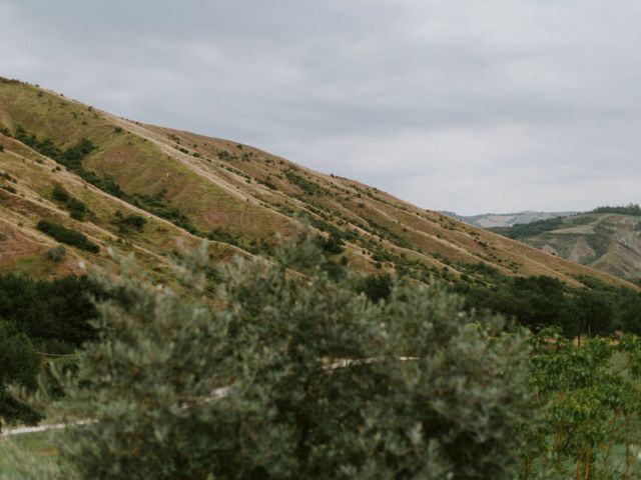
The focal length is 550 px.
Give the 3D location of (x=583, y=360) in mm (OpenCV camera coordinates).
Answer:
(8329, 3823, 17281)

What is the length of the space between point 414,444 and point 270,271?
371 centimetres

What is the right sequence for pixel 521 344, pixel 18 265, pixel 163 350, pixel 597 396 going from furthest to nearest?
pixel 18 265, pixel 597 396, pixel 521 344, pixel 163 350

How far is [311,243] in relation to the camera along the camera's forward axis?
10.1 m

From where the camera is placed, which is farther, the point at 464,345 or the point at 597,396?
the point at 597,396

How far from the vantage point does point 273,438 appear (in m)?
8.05

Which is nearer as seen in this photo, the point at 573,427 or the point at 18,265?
the point at 573,427

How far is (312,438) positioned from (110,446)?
3.17m

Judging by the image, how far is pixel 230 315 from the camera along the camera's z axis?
8836 mm

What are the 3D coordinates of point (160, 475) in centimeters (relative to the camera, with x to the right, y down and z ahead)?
(-246, 363, 841)

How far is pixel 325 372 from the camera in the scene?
941 cm

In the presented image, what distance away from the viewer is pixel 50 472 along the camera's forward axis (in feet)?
31.1

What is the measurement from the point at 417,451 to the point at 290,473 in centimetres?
205

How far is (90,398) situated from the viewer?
360 inches

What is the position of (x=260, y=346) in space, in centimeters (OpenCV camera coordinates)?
(-99, 178, 910)

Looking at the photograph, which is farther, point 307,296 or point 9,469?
point 9,469

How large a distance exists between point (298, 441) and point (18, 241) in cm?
6837

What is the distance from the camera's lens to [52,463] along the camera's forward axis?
9.84m

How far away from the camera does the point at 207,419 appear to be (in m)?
7.93

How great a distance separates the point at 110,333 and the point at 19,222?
72766 millimetres

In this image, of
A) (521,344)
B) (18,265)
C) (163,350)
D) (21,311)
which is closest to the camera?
(163,350)

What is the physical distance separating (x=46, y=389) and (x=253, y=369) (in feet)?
14.4

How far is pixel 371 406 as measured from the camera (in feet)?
27.2
